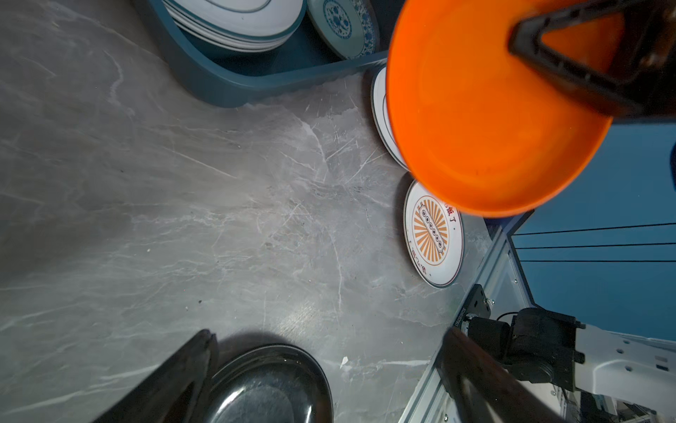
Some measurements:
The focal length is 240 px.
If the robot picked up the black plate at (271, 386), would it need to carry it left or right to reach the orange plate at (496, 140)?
right

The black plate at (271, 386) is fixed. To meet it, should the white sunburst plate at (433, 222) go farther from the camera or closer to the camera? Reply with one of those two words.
closer

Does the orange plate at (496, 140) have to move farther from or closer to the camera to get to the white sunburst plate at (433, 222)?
farther

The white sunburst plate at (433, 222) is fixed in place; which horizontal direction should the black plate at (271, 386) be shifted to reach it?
right

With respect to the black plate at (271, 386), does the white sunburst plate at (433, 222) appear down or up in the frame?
up

